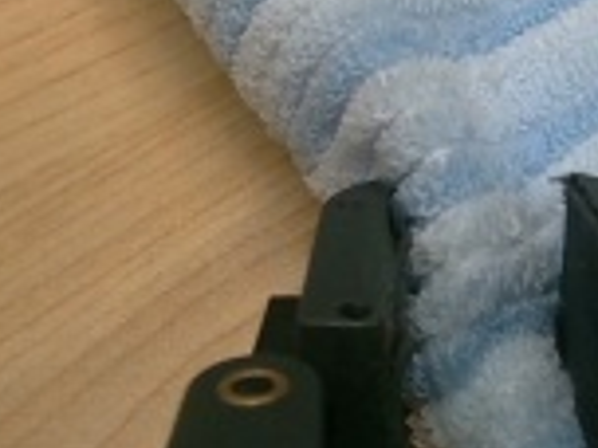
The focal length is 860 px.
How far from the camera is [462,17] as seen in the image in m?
0.116

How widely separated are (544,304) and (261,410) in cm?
3.8

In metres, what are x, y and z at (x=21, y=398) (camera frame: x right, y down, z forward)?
(-0.033, 0.021, 0.108)

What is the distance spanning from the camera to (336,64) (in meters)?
0.110

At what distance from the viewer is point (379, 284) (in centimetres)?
7.6

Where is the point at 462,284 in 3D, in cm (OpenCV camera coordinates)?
(1.7, 0.6, 8.7)

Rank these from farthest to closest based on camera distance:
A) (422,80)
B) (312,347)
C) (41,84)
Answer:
(41,84) > (422,80) > (312,347)

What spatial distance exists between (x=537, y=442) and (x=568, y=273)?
0.018m

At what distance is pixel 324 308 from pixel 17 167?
0.220 ft

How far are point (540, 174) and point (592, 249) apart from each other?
17 mm

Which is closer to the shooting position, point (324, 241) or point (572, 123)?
point (324, 241)

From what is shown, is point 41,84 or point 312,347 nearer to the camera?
point 312,347

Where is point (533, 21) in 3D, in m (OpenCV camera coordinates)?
(0.033, -0.029, 0.117)

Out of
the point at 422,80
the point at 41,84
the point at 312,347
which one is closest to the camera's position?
the point at 312,347

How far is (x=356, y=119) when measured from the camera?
4.15 inches

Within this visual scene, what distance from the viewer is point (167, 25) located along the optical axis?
137mm

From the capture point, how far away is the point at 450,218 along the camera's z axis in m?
0.089

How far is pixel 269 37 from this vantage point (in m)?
0.114

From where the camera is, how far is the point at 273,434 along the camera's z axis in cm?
6.5

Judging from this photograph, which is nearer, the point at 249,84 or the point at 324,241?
the point at 324,241

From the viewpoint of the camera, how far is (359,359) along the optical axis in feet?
0.233

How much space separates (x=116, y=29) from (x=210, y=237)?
4.0cm
